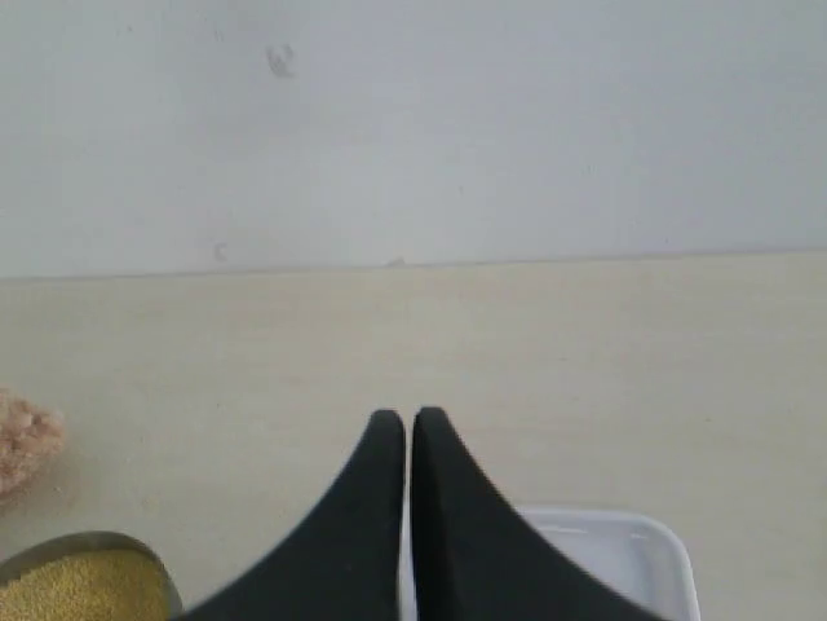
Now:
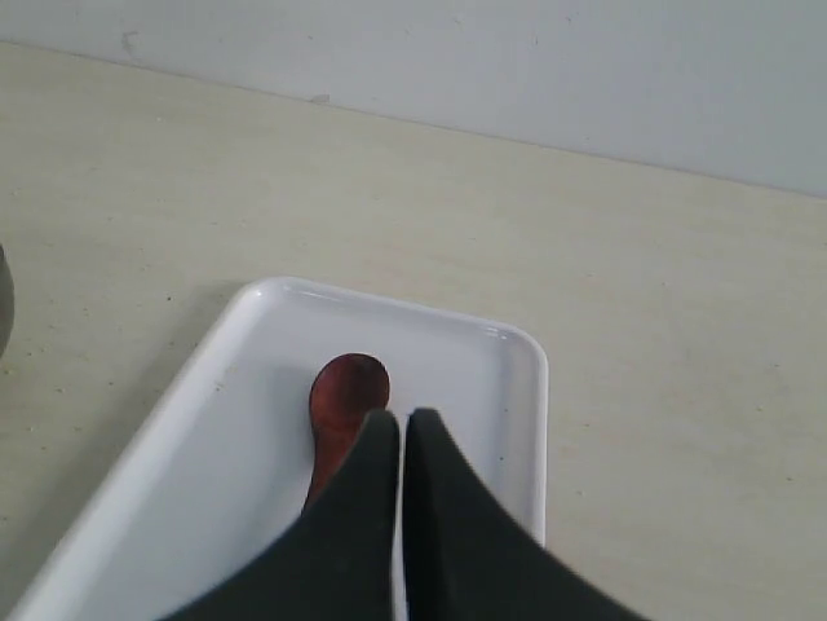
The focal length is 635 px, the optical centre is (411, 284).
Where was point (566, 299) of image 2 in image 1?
[691, 462]
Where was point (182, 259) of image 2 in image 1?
[306, 493]
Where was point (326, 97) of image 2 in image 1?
[402, 262]
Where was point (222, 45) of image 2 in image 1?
[301, 239]
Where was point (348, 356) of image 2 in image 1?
hidden
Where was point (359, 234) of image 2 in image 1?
[463, 423]
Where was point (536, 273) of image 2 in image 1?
[652, 434]
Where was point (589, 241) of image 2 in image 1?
[700, 377]
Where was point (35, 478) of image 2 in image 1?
out of view
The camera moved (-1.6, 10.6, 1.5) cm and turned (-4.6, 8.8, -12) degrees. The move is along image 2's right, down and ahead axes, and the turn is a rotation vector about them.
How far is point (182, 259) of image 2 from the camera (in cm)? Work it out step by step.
Same point in image 1: (306, 493)
Lens distortion: small
Corrected for the turn = (306, 493) rotated by (4.6, -8.8, 12) degrees = (169, 409)
Parallax in y = 409 - 259 = 150 px
Pixels from centre = 409 - 284 = 125 px
Depth = (focal length × move down - pixels from centre × move ahead) / parallax = (635 × 10.6 - 125 × 1.5) / 150 = (6731 - 187.5) / 150 = 6543.5 / 150 = 43.6 cm
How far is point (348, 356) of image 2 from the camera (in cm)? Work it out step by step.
Same point in image 1: hidden, so can't triangulate
Depth by eye ≈ 35.4 cm
